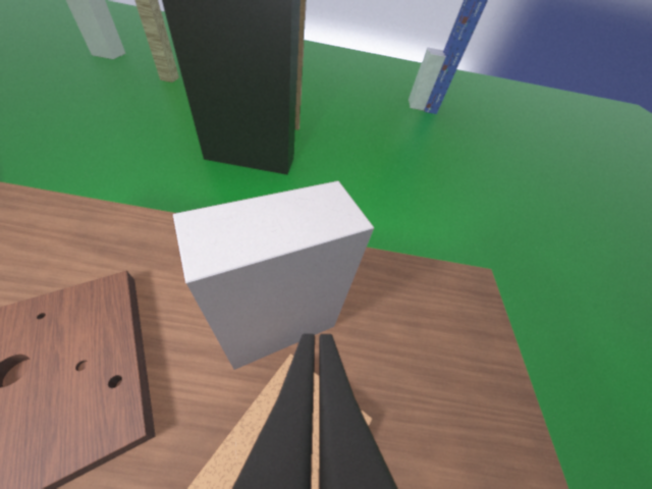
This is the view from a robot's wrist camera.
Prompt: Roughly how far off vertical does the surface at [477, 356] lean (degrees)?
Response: 90

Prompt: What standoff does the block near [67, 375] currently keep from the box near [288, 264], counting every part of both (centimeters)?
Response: 8

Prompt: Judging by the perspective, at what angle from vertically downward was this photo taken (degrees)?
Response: 40

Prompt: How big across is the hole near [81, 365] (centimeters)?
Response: 1

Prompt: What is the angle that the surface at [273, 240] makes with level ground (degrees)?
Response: 0

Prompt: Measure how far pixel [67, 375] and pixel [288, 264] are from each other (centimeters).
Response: 27

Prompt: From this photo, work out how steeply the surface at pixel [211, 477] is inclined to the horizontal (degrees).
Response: 0

